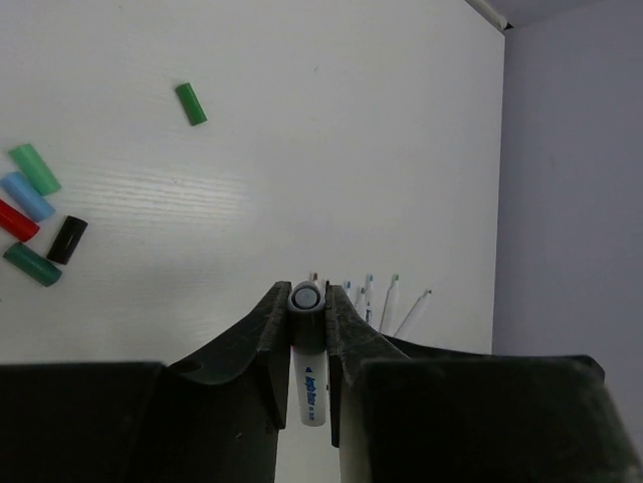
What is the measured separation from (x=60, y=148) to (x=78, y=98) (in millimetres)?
35

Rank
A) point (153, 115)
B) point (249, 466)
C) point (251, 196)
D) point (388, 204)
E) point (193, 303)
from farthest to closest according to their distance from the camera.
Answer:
point (388, 204) → point (251, 196) → point (193, 303) → point (153, 115) → point (249, 466)

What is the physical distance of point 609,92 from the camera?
62.4cm

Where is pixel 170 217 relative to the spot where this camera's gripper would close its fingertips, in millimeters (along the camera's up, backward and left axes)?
(38, -147, 111)

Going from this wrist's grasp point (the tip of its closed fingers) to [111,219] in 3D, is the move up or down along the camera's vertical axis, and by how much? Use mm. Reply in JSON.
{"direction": "up", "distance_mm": 35}

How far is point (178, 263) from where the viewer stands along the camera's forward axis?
0.994 ft

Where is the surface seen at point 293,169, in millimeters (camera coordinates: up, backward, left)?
(74, -377, 29)

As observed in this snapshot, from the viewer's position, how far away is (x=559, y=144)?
67.7cm

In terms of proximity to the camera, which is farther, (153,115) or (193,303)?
(193,303)

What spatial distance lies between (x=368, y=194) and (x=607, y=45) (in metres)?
0.511

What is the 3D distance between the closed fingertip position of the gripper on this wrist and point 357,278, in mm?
302

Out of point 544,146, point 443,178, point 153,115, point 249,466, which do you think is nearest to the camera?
point 249,466

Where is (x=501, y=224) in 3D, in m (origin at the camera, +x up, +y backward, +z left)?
(0.042, -0.745, -0.337)

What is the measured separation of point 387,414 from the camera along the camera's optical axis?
32 millimetres

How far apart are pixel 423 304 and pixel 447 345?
10.7 cm

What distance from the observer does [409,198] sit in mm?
513

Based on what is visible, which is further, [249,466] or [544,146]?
[544,146]

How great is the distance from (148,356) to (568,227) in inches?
26.60

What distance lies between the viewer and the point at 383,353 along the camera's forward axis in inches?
3.16

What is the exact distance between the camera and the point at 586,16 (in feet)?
2.117

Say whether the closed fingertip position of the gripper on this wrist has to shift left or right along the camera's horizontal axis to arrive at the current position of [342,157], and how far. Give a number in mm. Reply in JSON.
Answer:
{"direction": "right", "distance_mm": 25}

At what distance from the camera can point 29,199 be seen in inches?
9.06

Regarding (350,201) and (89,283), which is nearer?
(89,283)

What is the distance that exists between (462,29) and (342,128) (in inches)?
12.85

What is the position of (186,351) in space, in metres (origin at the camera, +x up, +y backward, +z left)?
(-0.083, -0.311, 0.110)

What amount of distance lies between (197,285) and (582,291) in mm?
636

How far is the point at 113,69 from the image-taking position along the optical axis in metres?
0.265
